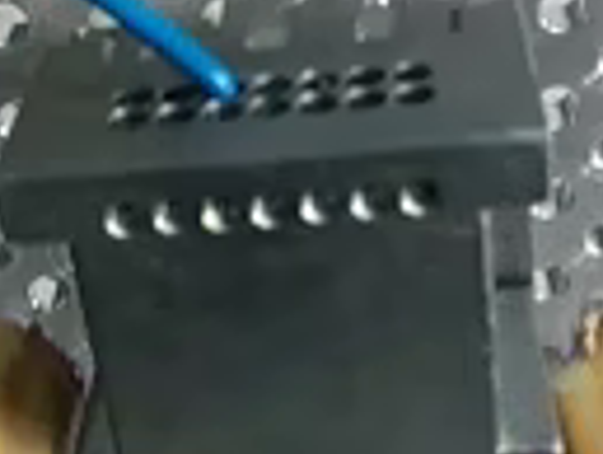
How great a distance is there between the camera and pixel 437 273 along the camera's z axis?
0.113 meters

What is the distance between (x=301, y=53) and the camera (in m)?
0.117

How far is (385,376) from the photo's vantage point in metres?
0.120

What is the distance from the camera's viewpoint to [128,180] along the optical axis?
110mm

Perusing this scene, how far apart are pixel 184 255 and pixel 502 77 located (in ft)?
0.096

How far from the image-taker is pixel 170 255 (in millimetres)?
114

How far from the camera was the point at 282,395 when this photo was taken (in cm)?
12.3

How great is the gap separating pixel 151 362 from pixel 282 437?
0.045ft

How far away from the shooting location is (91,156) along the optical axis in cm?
11.1

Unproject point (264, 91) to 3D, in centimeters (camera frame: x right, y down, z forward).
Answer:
(-0.3, -1.1, 11.5)

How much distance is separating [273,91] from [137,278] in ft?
0.062

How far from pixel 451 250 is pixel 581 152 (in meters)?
0.158

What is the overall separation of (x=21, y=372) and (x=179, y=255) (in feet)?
0.074

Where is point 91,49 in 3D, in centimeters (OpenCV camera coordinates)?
(-1.9, -1.6, 12.4)

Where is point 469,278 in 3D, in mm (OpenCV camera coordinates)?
(14, 4, 113)

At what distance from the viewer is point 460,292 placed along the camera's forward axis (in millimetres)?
114

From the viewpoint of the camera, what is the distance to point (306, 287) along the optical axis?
115 mm
